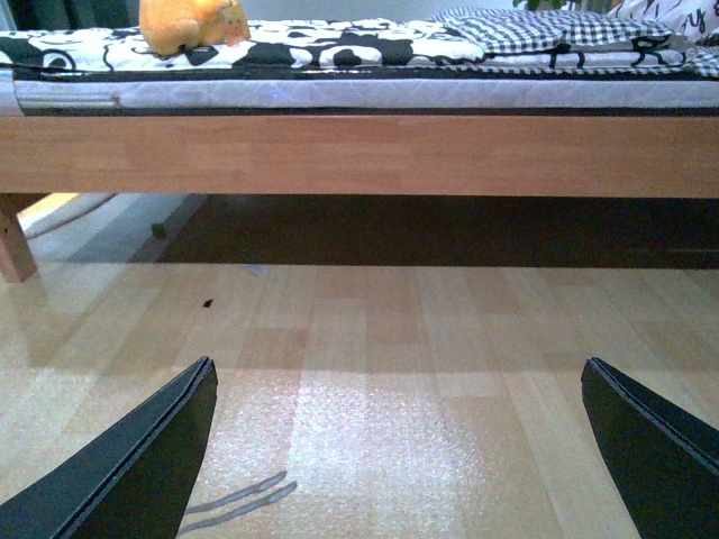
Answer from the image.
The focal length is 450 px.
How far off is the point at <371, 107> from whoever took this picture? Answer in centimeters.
91.9cm
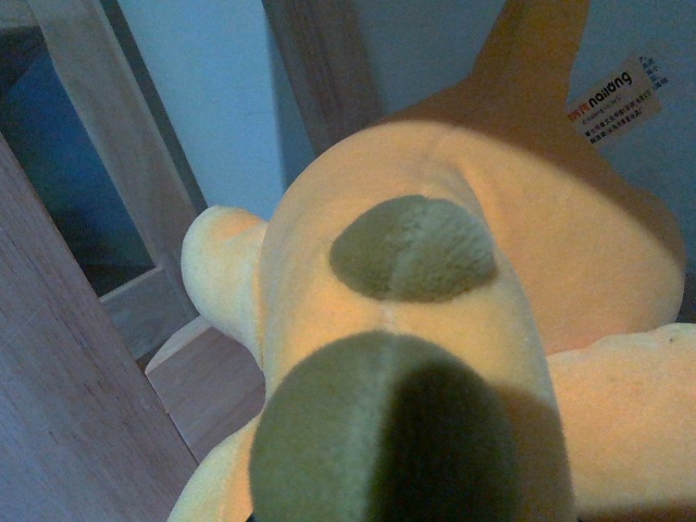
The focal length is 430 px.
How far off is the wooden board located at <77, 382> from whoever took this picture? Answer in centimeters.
16.9cm
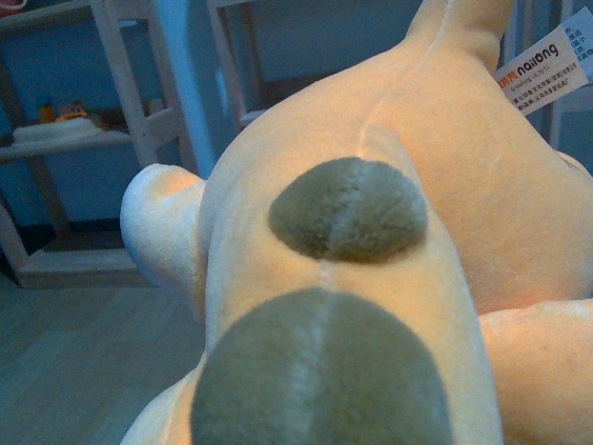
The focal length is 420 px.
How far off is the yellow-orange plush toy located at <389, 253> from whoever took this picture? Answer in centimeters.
6.7cm
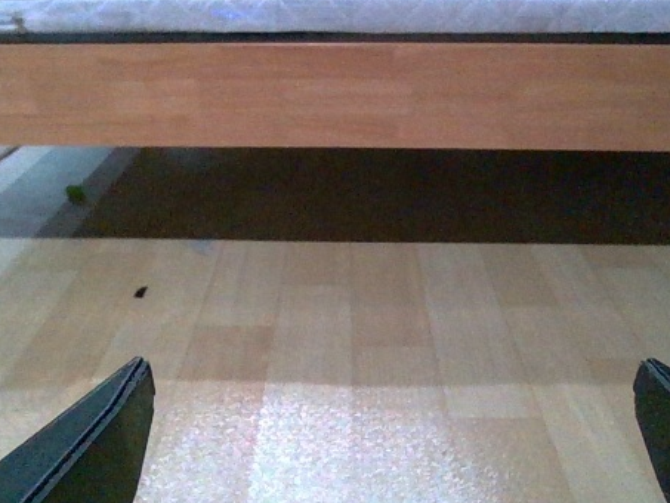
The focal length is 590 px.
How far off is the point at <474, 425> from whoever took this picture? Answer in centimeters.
81.6cm
